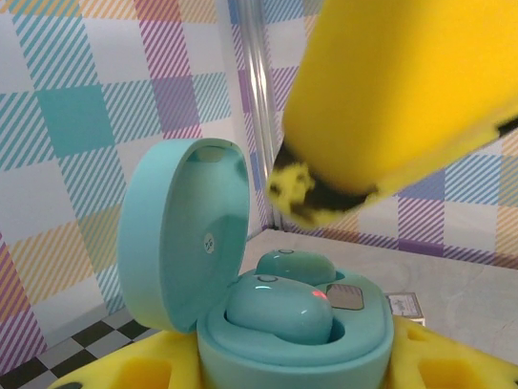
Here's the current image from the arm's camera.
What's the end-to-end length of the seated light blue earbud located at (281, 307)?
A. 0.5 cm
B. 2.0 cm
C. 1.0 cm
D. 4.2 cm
B
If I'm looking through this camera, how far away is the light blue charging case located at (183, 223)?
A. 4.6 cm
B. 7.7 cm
B
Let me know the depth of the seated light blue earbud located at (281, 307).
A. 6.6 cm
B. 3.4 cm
A
